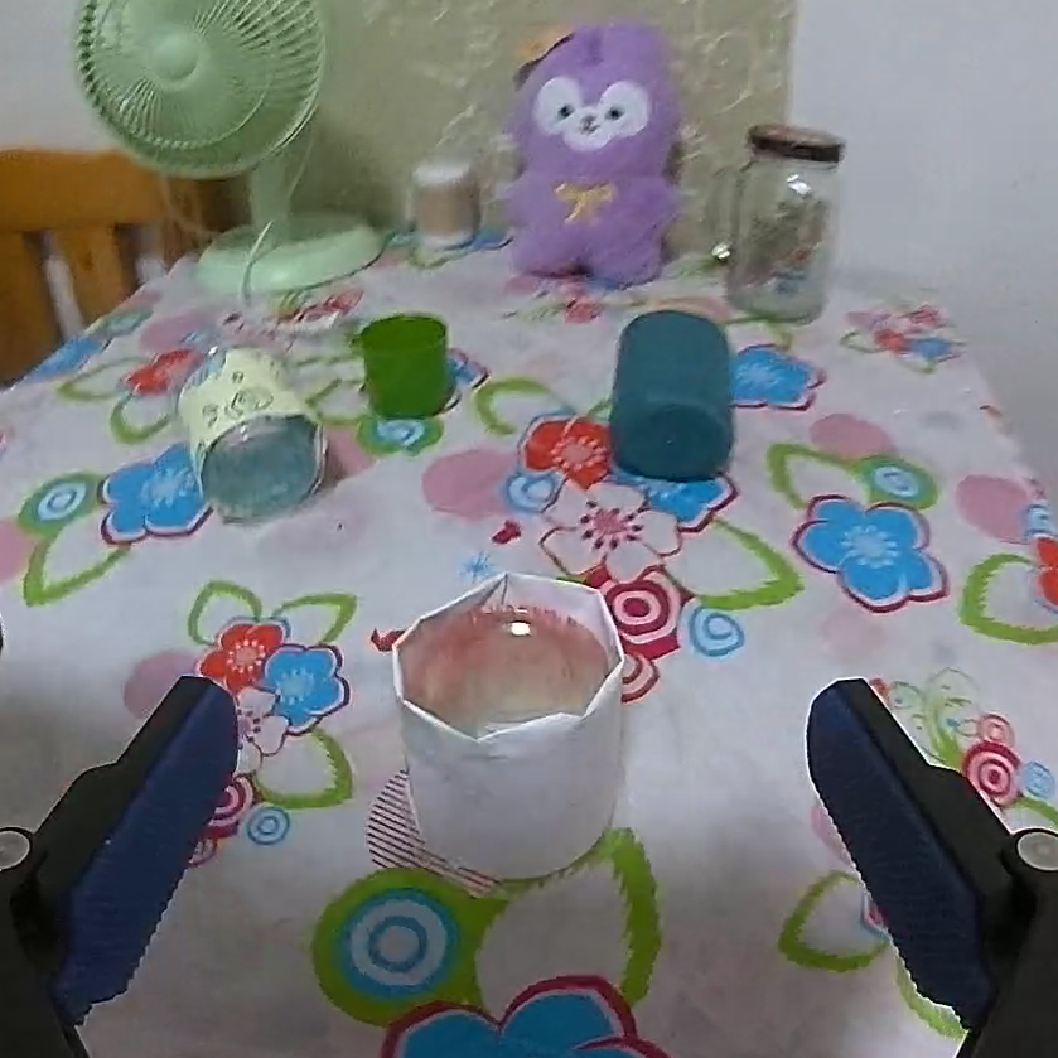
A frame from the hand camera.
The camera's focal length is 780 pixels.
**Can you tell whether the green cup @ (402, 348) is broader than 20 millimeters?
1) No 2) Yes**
2

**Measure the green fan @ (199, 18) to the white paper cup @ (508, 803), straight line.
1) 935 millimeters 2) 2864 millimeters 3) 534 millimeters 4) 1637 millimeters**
3

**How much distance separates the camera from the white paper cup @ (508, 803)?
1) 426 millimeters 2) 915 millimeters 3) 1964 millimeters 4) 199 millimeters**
4

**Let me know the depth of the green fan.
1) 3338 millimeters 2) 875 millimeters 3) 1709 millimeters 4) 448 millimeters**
4

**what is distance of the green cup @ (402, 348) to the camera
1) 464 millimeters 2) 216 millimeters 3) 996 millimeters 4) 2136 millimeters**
1

